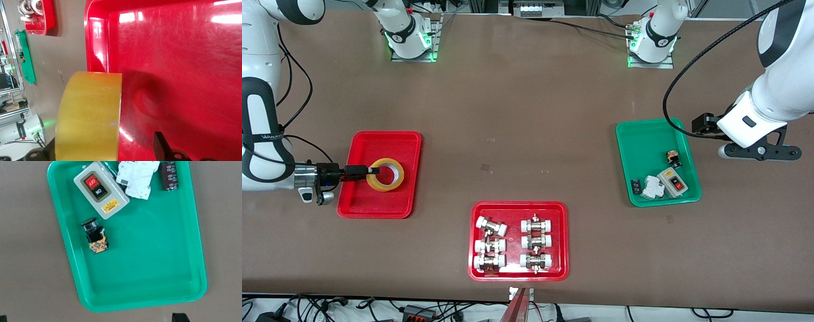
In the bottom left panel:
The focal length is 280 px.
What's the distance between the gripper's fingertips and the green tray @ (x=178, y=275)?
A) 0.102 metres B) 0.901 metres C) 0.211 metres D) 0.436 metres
D
